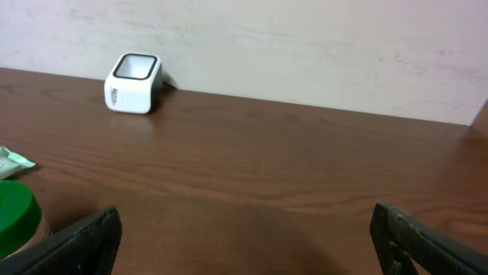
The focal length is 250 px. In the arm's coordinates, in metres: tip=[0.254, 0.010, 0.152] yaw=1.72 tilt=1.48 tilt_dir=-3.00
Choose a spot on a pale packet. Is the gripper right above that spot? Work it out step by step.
Pale packet: pixel (14, 163)
Going straight down, the gripper lands: below the image
Offset right in the image ~ -0.282 m
Offset up in the image ~ 0.187 m
Image right, in the arm's axes = (cos(yaw), sin(yaw)) = (cos(1.72), sin(1.72)) = (-0.149, 0.989)
Image up, in the arm's axes = (-sin(yaw), cos(yaw)) = (-0.989, -0.149)
Move = offset right * image right + offset up * image up = -0.282 * (-0.149, 0.989) + 0.187 * (-0.989, -0.149) = (-0.143, -0.307) m
Goal = tip + move = (0.254, 0.010) + (-0.143, -0.307) = (0.111, -0.297) m
Length of the move = sqrt((-0.143)**2 + (-0.307)**2) = 0.339 m
Lined up (within 0.02 m)? 0.339 >= 0.02, so no
